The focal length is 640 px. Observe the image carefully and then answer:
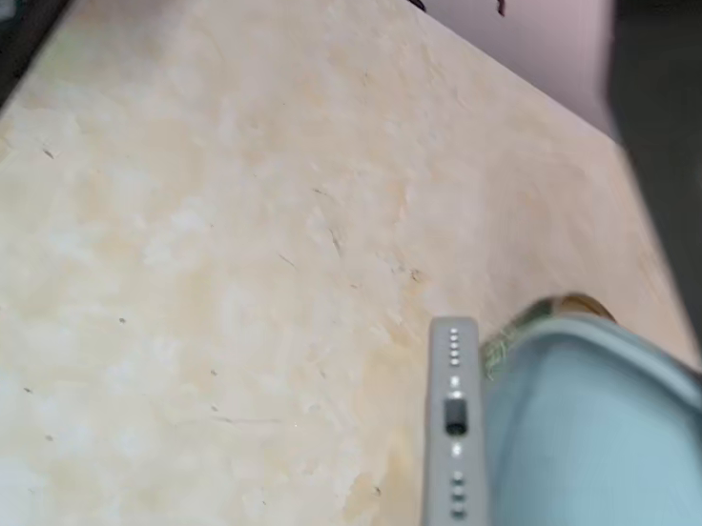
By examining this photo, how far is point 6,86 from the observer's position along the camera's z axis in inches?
14.28

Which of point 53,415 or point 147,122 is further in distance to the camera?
point 147,122

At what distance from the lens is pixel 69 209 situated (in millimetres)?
344

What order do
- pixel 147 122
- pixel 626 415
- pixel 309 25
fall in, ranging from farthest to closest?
pixel 309 25 > pixel 147 122 > pixel 626 415

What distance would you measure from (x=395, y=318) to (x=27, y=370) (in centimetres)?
19.6

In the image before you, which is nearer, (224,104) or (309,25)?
(224,104)

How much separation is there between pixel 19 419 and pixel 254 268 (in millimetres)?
132

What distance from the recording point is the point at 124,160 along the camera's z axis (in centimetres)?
37.2

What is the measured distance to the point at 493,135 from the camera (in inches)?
22.20

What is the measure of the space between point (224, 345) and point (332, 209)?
0.120 metres

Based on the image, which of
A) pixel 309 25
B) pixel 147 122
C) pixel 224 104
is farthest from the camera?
pixel 309 25

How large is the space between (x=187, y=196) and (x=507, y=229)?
0.826 ft

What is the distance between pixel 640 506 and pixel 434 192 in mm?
397

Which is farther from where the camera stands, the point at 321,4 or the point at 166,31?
the point at 321,4

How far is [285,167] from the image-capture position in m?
0.426

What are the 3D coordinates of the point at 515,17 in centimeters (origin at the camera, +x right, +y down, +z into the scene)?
(18.0, -24.8, 67.2)

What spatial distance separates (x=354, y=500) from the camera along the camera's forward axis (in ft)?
1.098

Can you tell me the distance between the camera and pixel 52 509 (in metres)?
0.278

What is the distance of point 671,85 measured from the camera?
0.250 ft

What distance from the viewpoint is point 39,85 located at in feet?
1.221

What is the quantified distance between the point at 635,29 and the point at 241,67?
15.69 inches

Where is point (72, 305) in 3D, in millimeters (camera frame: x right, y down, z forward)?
(-123, 18, 321)

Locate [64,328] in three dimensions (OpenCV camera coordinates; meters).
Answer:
(-0.124, 0.027, 0.314)
